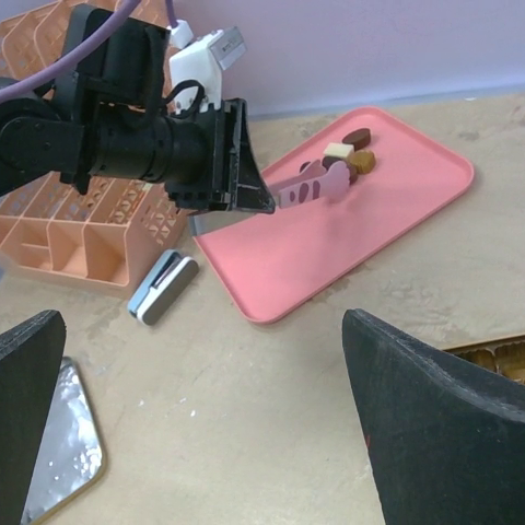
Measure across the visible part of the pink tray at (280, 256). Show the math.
True span ≈ 30.5 cm
Edge pixels: (221, 279), (426, 138)
Apparent span = √((426 - 221)² + (279 - 138)²) = 249 px
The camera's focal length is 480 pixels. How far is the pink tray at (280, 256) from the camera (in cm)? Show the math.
Distance from the camera = focal length × true span / apparent span = 480 × 30.5 / 249 = 58.8 cm
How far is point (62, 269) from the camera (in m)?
0.72
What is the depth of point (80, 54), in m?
0.30
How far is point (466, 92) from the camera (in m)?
0.60
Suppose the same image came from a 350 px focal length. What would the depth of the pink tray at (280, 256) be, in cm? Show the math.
Distance from the camera = focal length × true span / apparent span = 350 × 30.5 / 249 = 42.9 cm
